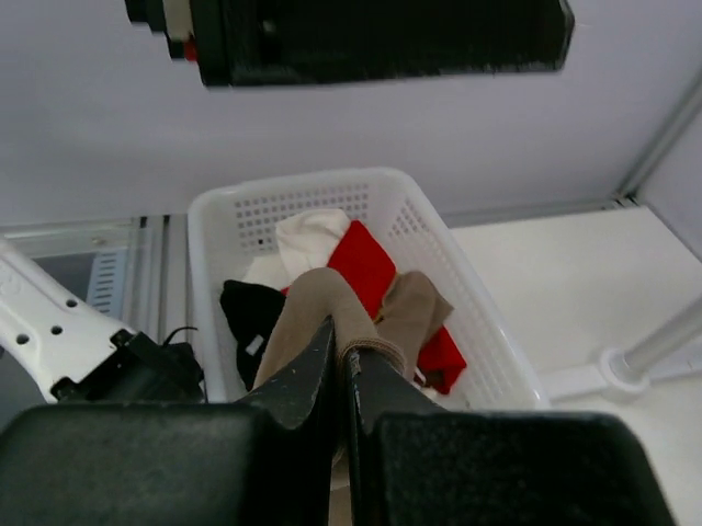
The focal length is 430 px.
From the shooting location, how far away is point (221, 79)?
8.2 cm

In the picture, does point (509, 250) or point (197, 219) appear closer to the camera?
point (197, 219)

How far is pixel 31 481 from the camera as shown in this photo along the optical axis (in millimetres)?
31

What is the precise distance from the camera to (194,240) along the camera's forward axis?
43.2 cm

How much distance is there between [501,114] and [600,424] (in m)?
0.62

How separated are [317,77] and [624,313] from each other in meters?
0.60

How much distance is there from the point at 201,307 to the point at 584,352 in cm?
43.6

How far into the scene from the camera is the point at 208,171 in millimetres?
553

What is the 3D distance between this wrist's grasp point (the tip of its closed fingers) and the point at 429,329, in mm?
309

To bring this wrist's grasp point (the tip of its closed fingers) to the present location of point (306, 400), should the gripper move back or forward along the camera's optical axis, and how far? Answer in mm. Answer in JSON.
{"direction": "back", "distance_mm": 69}

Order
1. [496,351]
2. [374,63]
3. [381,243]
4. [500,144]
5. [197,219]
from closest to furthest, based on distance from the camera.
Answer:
[374,63] → [496,351] → [197,219] → [381,243] → [500,144]

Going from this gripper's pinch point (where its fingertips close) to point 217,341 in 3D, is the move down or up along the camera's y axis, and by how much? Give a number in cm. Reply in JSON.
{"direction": "down", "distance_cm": 4.4}

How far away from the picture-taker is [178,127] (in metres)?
0.50

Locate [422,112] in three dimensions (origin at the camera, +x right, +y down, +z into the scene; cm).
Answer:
(9.3, -20.0, 55.6)

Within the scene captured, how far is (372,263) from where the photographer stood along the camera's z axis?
1.677ft

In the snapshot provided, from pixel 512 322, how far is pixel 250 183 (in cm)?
35.6

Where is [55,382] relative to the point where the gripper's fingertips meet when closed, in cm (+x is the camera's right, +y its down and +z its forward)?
(-18.7, 5.5, 12.5)

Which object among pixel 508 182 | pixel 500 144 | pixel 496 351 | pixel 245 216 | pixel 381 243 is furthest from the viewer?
pixel 508 182

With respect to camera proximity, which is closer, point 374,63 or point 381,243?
point 374,63

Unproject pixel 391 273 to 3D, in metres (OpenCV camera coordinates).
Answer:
(0.047, 0.008, 0.508)

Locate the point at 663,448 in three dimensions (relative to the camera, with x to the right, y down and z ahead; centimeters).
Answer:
(32.5, 19.0, 44.2)

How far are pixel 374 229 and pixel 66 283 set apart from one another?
37.9 centimetres

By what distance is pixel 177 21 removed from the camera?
9.0cm

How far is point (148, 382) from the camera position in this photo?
297 millimetres

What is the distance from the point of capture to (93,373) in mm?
286

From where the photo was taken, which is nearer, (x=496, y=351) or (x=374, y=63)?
(x=374, y=63)

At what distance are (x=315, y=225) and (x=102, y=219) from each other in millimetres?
291
